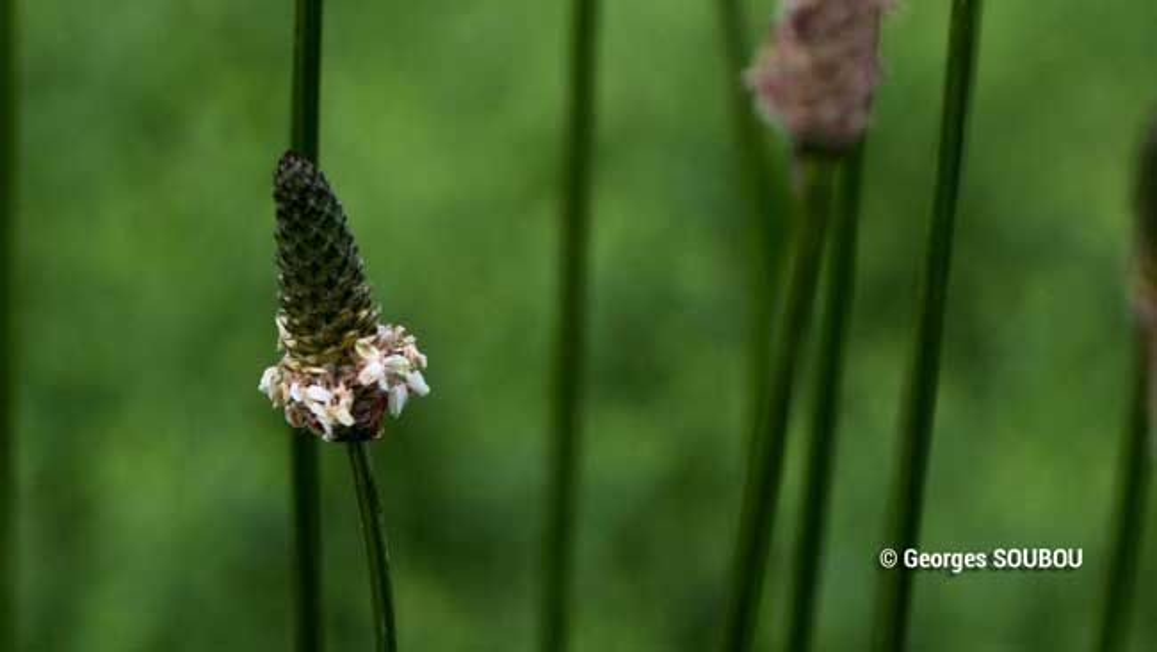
Work out how far the dark green cone is from the camera's viewpoint. Measure in cm. -> Approximately 22.6cm
i need the depth for the flower head at (330,319)
Measure in cm. -> Approximately 22.7cm
What's the depth of point (301,230) in this frame? Measure in cm. -> Approximately 22.5cm
At what distance from the camera does point (0,95) appear? Measure in cm. -> Approximately 32.1cm
Let me know the depth of point (805,132). Measure in cm. -> Approximately 21.9cm
Work out how far point (819,182) is from the camera's viewpoint. Measure in cm. -> Approximately 21.9cm
